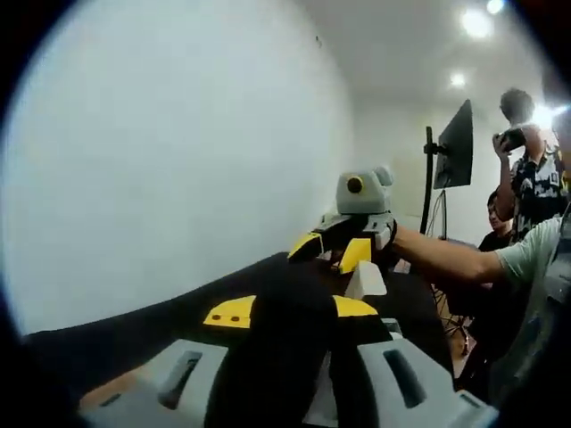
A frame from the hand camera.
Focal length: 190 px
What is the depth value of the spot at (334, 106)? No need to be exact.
I'd say 56 in.

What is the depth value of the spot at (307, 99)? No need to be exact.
I'd say 39 in.

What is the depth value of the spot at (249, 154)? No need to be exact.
I'd say 25 in.

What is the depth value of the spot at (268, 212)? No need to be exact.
I'd say 31 in.

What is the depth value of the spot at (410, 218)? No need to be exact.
I'd say 81 in.

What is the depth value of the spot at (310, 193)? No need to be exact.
I'd say 46 in.

